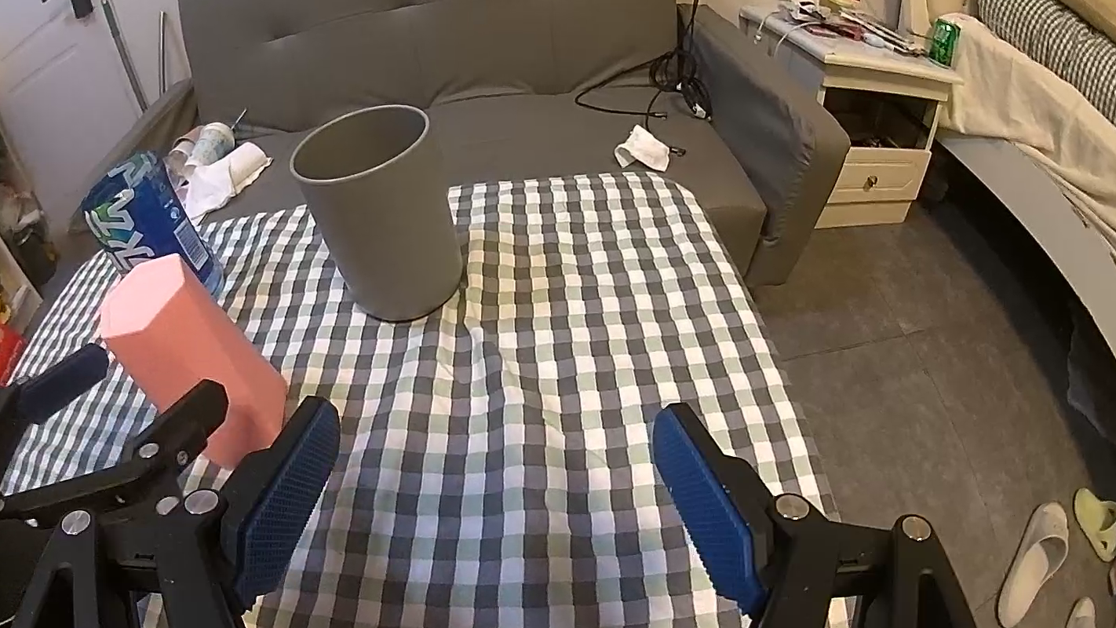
<question>which one closer to camera, the pink hexagonal cup located at (x=160, y=319) or the grey cup located at (x=370, y=174)?</question>
<answer>pink hexagonal cup</answer>
<question>How long is the grey cup located at (x=370, y=174) (millimeters)? Digits only.</question>
<answer>117</answer>
<question>Would the grey cup located at (x=370, y=174) go between two walls 30 mm apart? Reply YES or NO.</question>
<answer>NO</answer>
